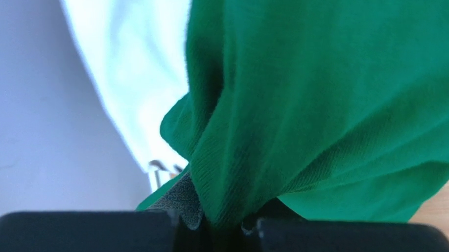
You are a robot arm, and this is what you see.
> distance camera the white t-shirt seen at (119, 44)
The depth is 0.232 m.
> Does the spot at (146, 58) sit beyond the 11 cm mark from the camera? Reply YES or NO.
YES.
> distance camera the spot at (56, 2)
Its depth is about 0.290 m.
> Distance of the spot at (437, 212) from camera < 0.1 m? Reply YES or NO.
NO.
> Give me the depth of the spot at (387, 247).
About 0.032 m.
